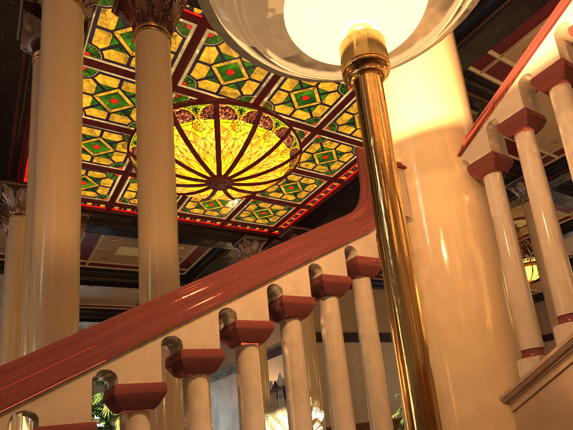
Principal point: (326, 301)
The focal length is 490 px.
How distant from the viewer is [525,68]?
4.64 ft

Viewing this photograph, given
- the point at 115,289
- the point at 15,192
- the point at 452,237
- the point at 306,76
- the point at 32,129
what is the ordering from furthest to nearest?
the point at 115,289, the point at 15,192, the point at 32,129, the point at 452,237, the point at 306,76

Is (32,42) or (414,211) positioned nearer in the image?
(414,211)

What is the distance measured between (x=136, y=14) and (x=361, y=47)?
17.2ft

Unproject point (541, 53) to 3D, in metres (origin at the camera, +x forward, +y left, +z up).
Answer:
(1.38, -0.60, 0.70)

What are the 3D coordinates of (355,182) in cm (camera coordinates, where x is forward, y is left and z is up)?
(1021, -61, 249)

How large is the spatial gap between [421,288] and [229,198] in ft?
28.0

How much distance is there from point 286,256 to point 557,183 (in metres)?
11.3

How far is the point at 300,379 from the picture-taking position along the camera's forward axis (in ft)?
3.92

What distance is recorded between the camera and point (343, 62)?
830 millimetres

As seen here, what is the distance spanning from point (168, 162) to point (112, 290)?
11.6 m

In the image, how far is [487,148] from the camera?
1.51m

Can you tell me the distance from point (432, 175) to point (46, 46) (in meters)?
4.34

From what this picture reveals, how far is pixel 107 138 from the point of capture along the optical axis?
7.83 m

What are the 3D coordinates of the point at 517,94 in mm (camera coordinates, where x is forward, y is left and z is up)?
(1432, -558, 608)

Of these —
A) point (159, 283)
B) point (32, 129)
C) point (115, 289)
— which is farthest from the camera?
point (115, 289)

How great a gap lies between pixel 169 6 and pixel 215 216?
6.09 meters

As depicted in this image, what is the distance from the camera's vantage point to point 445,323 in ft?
4.81

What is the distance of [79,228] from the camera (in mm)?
4043

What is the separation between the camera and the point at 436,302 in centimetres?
149

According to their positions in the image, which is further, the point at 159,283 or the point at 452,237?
the point at 159,283

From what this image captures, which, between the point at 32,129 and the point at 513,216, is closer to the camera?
the point at 32,129

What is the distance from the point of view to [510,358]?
1430mm
